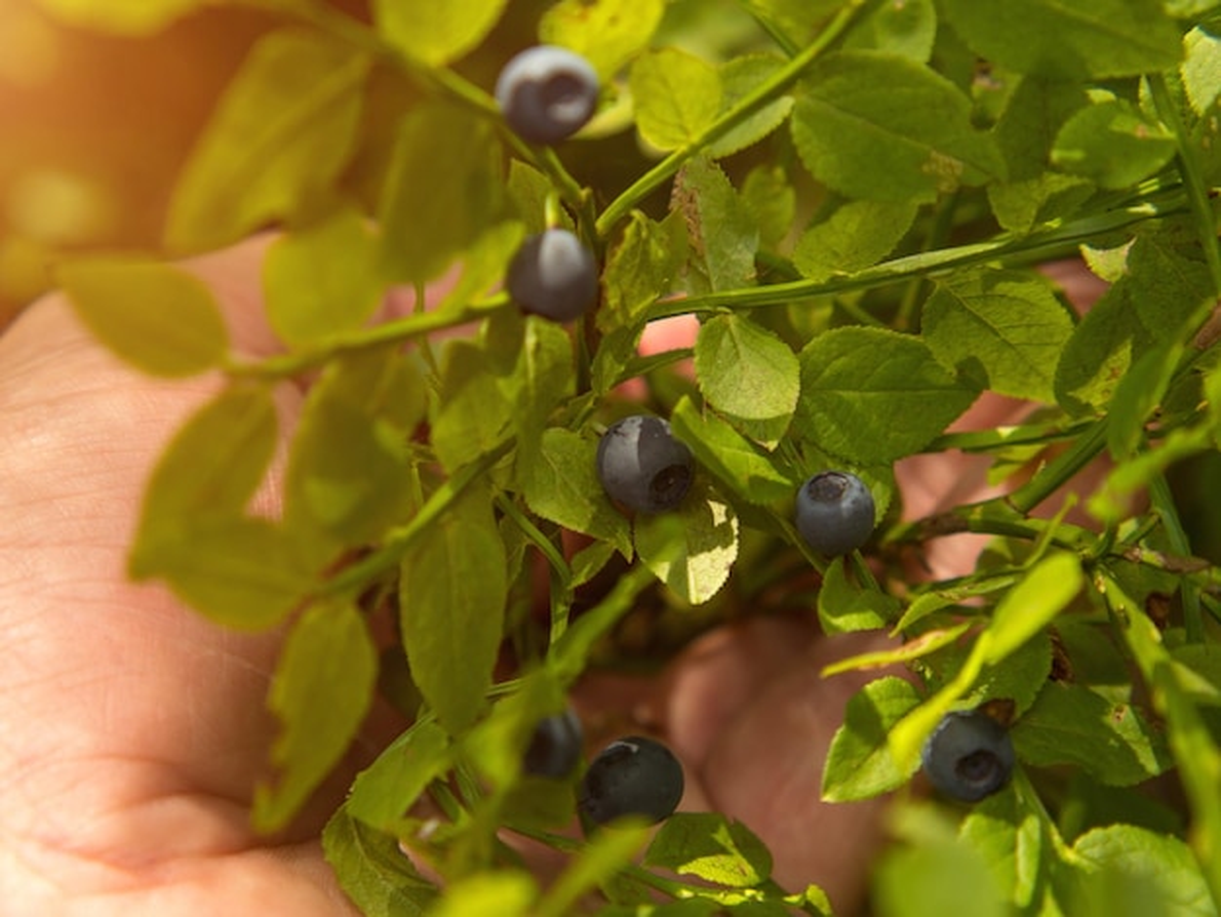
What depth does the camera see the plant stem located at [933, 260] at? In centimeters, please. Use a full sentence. Seen from the camera, the plant stem located at [933, 260] lies at a depth of 16.7 centimeters.
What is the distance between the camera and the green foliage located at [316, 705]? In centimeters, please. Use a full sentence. Relative to the camera, the green foliage located at [316, 705] sits at a depth of 13.3 centimeters.
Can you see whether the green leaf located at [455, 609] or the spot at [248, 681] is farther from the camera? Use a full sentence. Of the green leaf located at [455, 609] and the spot at [248, 681], the one with the larger depth is the spot at [248, 681].
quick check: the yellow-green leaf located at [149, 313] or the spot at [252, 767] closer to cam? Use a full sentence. From the camera's viewpoint, the closer of the yellow-green leaf located at [149, 313] and the spot at [252, 767] is the yellow-green leaf located at [149, 313].
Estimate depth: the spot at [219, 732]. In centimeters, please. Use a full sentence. From the viewpoint of this photo, the spot at [219, 732] is 22.1 centimeters away.
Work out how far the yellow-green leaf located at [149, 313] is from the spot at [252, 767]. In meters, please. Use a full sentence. distance from the yellow-green leaf located at [149, 313] to the spot at [252, 767] is roughly 0.107 meters
